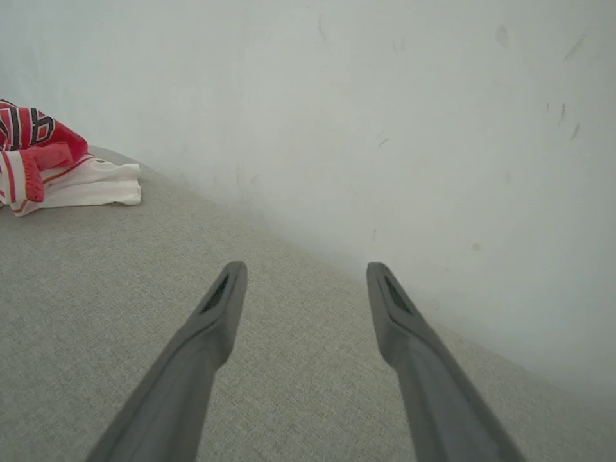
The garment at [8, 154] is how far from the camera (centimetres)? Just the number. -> 28.7
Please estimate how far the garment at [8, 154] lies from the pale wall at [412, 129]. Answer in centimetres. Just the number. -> 41.1
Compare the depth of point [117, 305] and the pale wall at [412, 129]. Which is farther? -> pale wall at [412, 129]
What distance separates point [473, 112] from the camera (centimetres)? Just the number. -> 32.2
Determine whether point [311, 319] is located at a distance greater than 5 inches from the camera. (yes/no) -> Yes.
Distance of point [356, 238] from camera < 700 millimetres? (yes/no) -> Yes.
